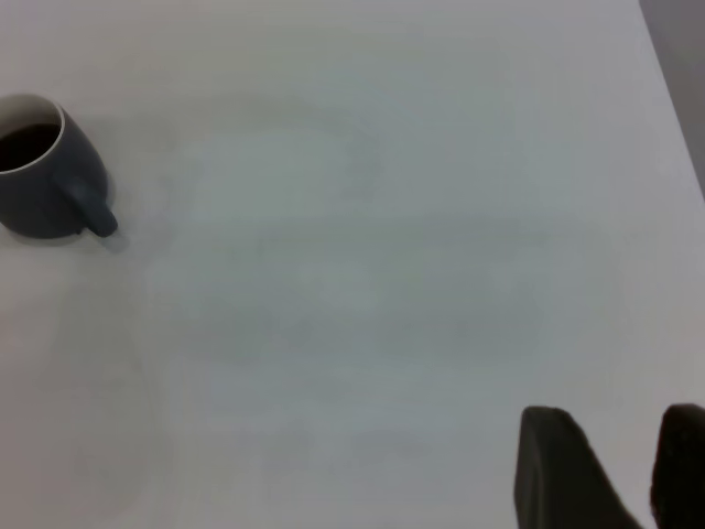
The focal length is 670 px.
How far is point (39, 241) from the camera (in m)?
0.554
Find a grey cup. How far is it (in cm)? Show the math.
Location: (50, 171)
Edges: (58, 106), (58, 237)
Size in pixels = 237 − 106 = 131 px
Physical size ≈ 10.5 cm
Distance = focal length × physical size / size in pixels = 670 × 10.5 / 131 = 53.7 cm
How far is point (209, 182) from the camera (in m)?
0.587
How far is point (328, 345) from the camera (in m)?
0.513
